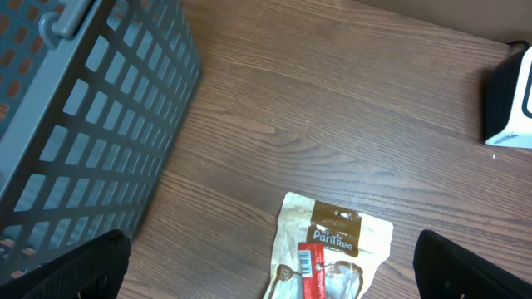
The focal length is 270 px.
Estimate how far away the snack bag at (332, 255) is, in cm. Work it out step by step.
Real size ≈ 14.5 cm
Edges: (273, 245), (379, 264)
Size in pixels = √((379 − 273)² + (264 − 245)²) = 108 px
Depth = focal length × real size / size in pixels = 270 × 14.5 / 108 = 36.2 cm
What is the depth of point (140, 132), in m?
0.297
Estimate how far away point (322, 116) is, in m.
0.417
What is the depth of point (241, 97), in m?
0.432
